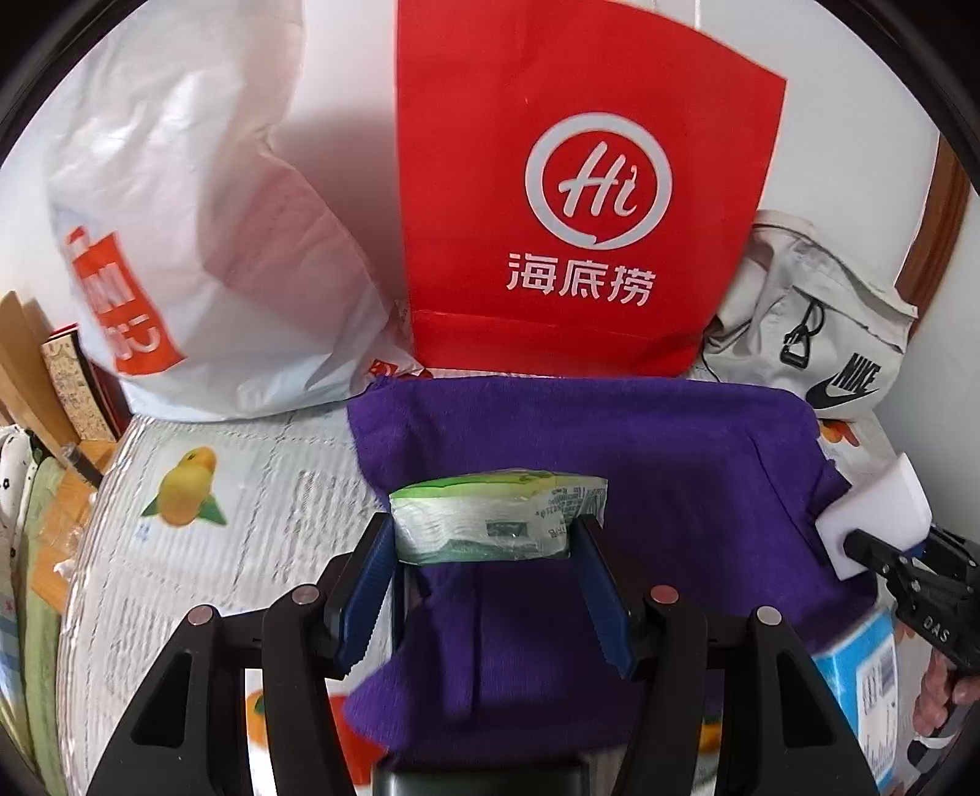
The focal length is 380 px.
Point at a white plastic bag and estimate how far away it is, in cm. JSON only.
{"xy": [203, 233], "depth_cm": 11.2}
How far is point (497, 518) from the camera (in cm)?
9.7
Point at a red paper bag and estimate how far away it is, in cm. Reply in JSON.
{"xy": [576, 196], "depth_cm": 17.7}
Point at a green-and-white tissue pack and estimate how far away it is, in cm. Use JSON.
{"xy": [497, 515], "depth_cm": 9.7}
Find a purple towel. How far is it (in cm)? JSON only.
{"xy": [613, 466], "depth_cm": 23.7}
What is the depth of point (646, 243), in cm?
19.5
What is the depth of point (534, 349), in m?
0.27
